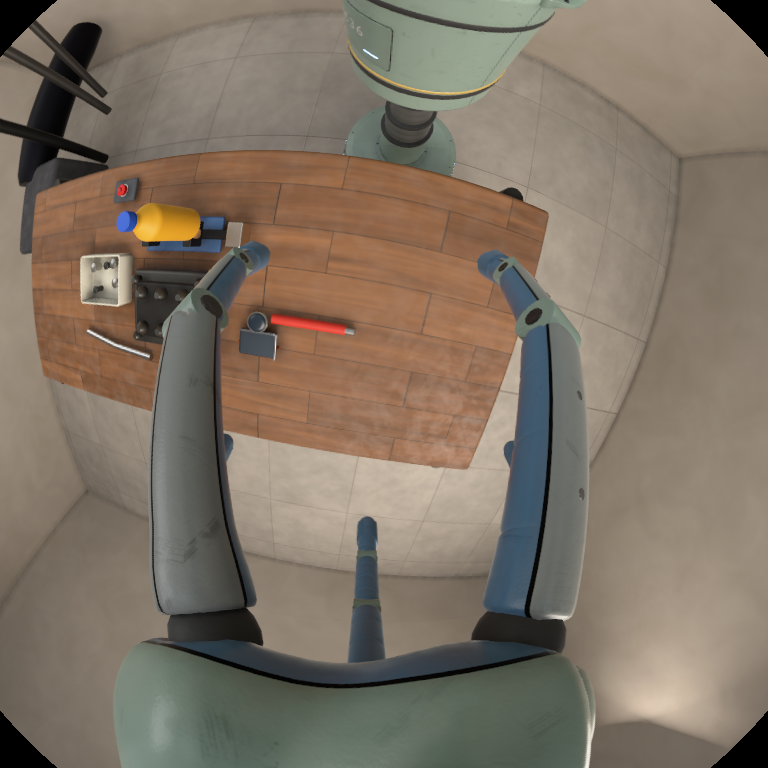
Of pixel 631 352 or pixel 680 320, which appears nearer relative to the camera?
pixel 680 320

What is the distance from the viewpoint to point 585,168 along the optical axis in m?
1.102

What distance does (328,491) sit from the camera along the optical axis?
189.5cm

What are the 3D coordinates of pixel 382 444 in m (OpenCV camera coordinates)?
(-0.004, 0.153, 0.757)

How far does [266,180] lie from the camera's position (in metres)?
0.498

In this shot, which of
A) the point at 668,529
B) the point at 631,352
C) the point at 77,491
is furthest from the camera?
the point at 77,491

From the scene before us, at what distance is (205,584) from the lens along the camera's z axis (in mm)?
29

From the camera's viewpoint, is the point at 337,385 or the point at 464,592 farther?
the point at 464,592

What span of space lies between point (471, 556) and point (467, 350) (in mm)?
2325

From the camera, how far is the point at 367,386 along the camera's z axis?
692 millimetres

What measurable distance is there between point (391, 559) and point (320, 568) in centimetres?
63.3

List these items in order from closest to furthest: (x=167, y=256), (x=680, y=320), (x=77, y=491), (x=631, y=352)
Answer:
(x=167, y=256) < (x=680, y=320) < (x=631, y=352) < (x=77, y=491)

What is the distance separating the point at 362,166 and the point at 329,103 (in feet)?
3.458

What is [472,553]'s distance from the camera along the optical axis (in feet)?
7.397

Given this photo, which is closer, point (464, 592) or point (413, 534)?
point (413, 534)

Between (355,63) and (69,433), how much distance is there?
11.066ft

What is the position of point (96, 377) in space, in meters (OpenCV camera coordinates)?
(-0.911, -0.021, 0.657)

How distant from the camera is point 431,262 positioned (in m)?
0.583

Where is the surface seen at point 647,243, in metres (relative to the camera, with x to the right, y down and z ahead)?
(1.650, -0.880, 1.247)

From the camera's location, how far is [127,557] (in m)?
1.655

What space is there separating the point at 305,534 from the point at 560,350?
242.5 cm

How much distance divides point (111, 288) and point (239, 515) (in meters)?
1.971

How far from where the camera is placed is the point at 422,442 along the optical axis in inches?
29.85
